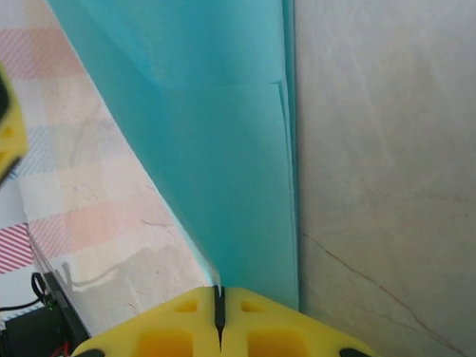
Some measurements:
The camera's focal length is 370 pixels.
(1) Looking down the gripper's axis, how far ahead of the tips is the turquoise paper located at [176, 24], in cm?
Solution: 4.0
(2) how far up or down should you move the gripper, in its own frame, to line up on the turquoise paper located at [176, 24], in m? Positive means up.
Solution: 0.063
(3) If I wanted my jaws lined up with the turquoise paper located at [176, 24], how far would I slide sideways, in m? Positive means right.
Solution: -0.012
